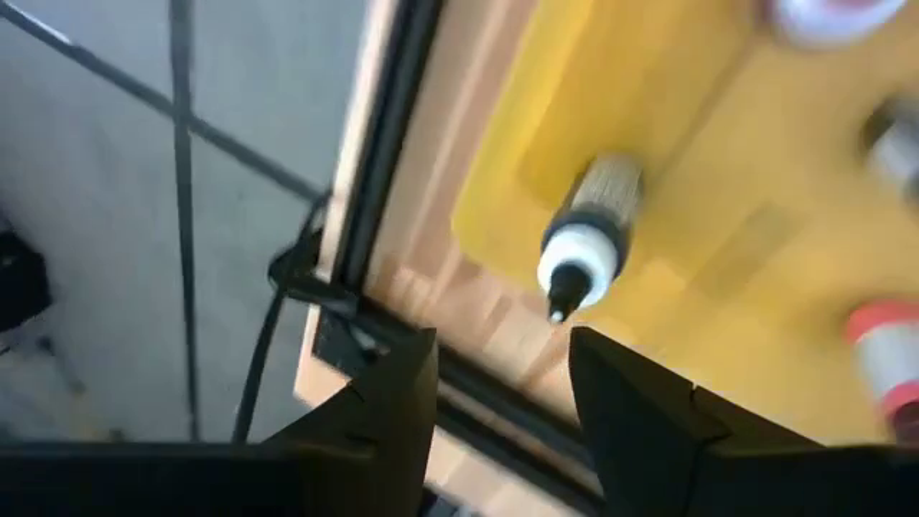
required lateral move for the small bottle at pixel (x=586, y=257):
right
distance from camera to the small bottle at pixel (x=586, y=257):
0.168 meters
